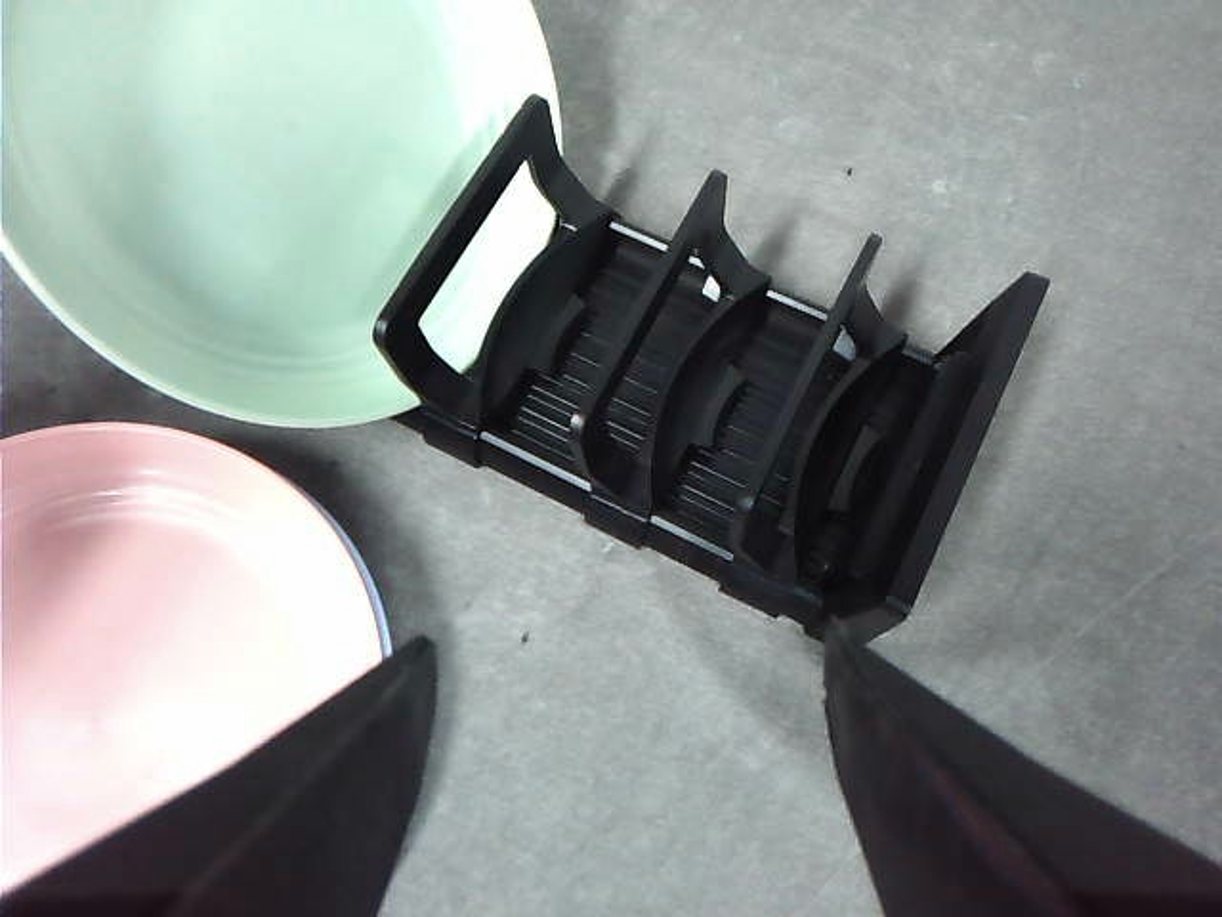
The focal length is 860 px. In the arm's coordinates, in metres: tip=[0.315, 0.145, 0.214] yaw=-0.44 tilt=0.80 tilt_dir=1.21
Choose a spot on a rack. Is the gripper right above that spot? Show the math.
Rack: at (707, 409)
Where the gripper would land: (665, 771)
Gap right in the picture: about 0.018 m
Gap up in the picture: about 0.124 m
Picture right, in the arm's axes = (cos(yaw), sin(yaw)) = (cos(-0.44), sin(-0.44)) = (0.905, -0.426)
Picture up, in the arm's axes = (-sin(yaw), cos(yaw)) = (0.426, 0.905)
Move = gap right * picture right + gap up * picture up = 0.018 * (0.905, -0.426) + 0.124 * (0.426, 0.905) = (0.069, 0.105) m
Goal = tip + move = (0.315, 0.145) + (0.069, 0.105) = (0.384, 0.250) m
Distance to move = sqrt(0.069^2 + 0.105^2) = 0.126 m
Lined up (within 0.02 m)? 0.126 >= 0.02, so no
